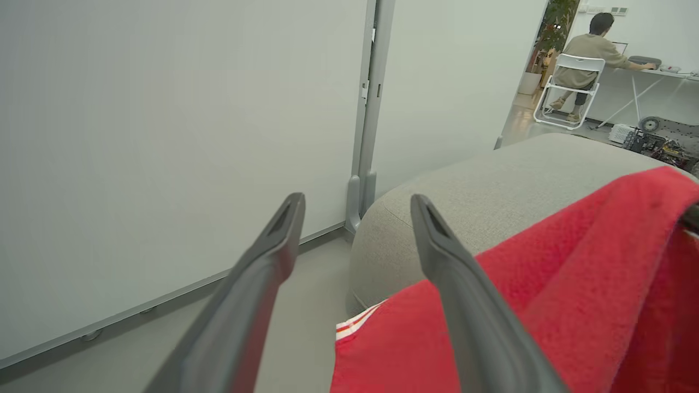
**Question:** When you look at this photo, can you tell me which of the two, the surface at (87, 154) or the surface at (585, 42), is positioned farther away from the camera that took it? Answer in JSON.
**Answer:** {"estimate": "surface at (585, 42)"}

**Question:** So which is further, the person at (590, 48) or the surface at (128, 341)? Answer in JSON.
**Answer:** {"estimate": "person at (590, 48)"}

**Question:** Quick one: depth of the surface at (639, 66)? (Unit: m) Answer in JSON.
**Answer:** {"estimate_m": 2.596}

**Question:** Estimate the camera's range to the surface at (294, 303). (Unit: m) Answer in JSON.
**Answer:** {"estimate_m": 0.664}

